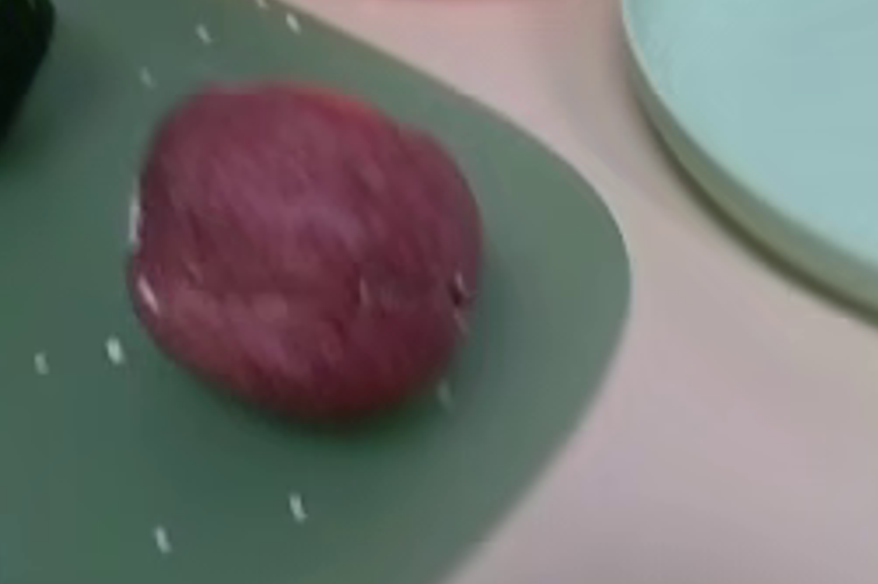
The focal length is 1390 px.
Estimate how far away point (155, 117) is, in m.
0.313
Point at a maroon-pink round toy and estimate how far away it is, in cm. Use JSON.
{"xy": [309, 232], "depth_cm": 22.1}
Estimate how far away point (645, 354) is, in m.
0.271
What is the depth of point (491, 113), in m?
0.319
